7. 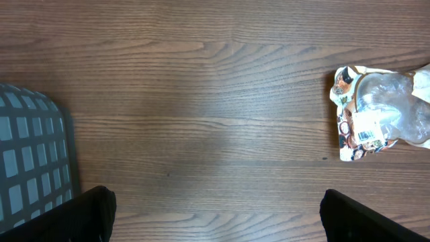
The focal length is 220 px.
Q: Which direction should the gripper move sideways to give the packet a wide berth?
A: Left
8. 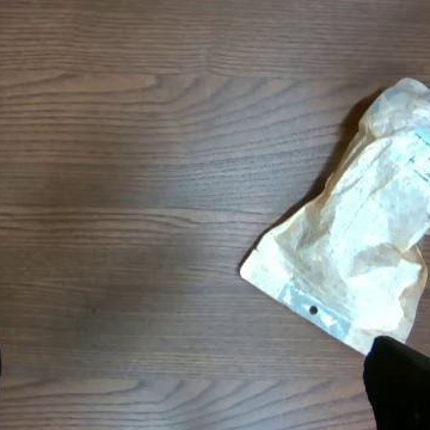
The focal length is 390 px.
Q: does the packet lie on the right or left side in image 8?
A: Right
